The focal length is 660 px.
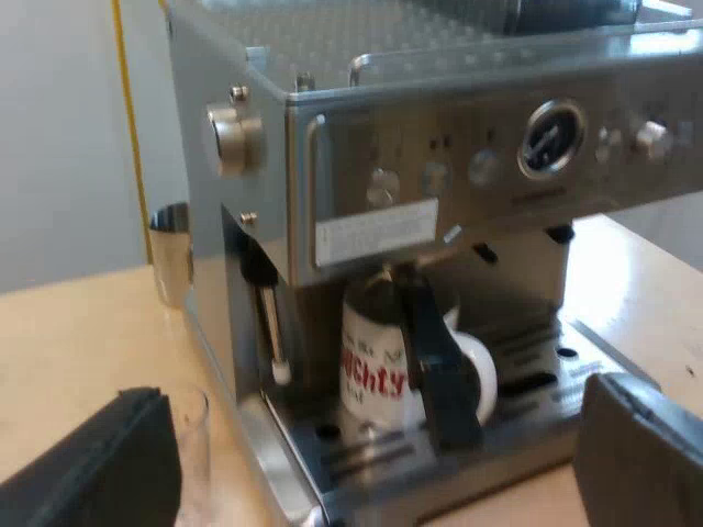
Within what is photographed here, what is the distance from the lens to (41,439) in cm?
53.5

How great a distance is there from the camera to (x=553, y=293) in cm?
60.6

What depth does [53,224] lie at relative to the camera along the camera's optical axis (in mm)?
1102

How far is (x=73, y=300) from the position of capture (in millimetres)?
696

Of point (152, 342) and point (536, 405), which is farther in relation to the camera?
point (152, 342)

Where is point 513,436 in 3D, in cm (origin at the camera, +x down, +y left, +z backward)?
(11.3, -11.0, -48.2)

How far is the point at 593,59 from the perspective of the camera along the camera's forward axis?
34.8cm

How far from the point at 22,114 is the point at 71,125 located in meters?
0.071

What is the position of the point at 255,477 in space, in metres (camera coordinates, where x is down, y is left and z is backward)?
(0.142, 0.075, -0.481)

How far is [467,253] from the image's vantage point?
0.525 m

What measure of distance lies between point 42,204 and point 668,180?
966 mm

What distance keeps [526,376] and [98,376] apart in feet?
1.225

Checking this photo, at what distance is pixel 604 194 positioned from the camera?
40.1cm

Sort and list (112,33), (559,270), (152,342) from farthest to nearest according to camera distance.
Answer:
(112,33), (152,342), (559,270)

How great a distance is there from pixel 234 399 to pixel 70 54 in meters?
0.741

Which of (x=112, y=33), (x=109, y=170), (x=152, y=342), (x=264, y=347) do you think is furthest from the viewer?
(x=109, y=170)

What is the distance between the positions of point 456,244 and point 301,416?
7.68 inches

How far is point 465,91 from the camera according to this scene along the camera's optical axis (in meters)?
0.316

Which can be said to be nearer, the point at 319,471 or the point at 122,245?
the point at 319,471

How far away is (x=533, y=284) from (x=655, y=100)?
236 mm

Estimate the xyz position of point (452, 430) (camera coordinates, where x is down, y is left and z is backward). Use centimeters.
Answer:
(6.7, -4.1, -29.7)

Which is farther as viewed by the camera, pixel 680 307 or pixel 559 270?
pixel 680 307

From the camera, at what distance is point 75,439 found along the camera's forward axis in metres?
0.094
